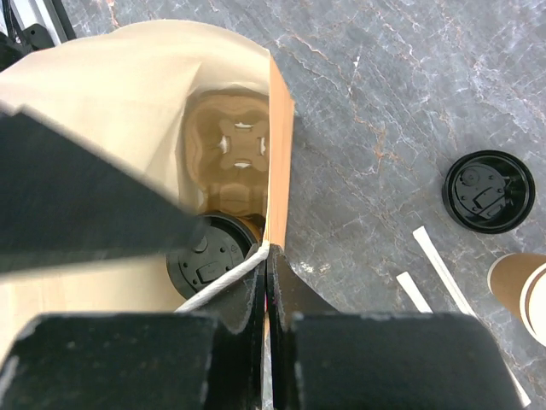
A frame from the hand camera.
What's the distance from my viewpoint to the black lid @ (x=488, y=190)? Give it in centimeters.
That's 36.8 cm.
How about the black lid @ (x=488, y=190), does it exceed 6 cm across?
Yep
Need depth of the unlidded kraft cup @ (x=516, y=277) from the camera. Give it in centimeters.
It's roughly 31.9 cm from the lens.
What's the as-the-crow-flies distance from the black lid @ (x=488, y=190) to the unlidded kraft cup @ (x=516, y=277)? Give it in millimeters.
I'd say 99 mm.
